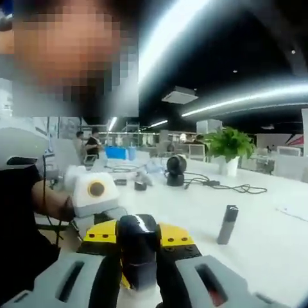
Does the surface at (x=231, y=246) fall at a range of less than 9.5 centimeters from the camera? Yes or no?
No
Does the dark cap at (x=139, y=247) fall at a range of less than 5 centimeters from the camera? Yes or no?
No
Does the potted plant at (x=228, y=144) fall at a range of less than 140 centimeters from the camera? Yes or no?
Yes
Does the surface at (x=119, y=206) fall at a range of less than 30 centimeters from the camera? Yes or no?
Yes
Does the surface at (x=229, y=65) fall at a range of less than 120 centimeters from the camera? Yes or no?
No
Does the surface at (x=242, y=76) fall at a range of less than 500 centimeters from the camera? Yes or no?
Yes
